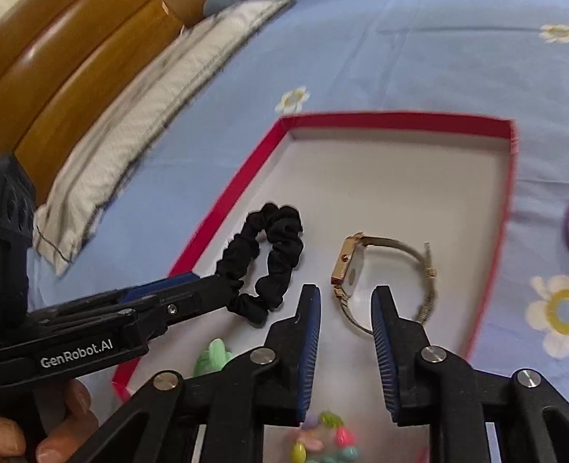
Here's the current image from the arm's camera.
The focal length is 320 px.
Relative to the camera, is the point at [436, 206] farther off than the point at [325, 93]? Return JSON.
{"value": false}

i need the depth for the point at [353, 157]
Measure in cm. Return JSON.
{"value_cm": 25.2}

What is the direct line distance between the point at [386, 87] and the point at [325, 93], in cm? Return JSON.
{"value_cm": 7.3}

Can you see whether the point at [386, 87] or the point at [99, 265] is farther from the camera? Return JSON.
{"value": "point at [99, 265]"}

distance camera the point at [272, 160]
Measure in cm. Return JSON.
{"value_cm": 30.0}

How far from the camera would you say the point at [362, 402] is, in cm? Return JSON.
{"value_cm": 14.8}

